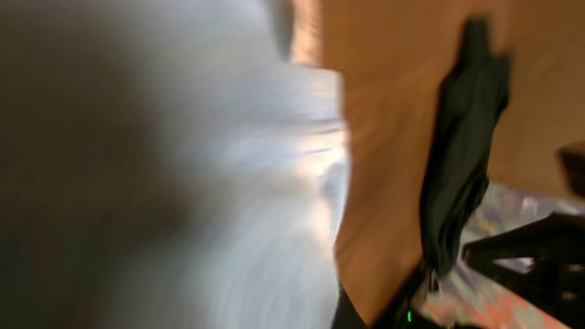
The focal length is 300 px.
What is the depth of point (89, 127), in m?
0.148
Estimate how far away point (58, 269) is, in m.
0.145
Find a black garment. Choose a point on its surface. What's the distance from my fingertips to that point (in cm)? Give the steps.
Where the fingertips would meet: pixel (290, 270), depth ≈ 9.5 cm
Black garment: pixel (473, 90), depth ≈ 54.4 cm
Ahead = object depth - fingertip depth = 54.4 - 9.5 = 44.9 cm
Right of the fingertips ≈ 33.4 cm
Down from the fingertips ≈ -17.1 cm
Distance = sqrt(ahead^2 + right^2 + down^2) = sqrt(44.9^2 + 33.4^2 + (-17.1)^2) = 58.5 cm
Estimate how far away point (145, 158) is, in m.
0.164
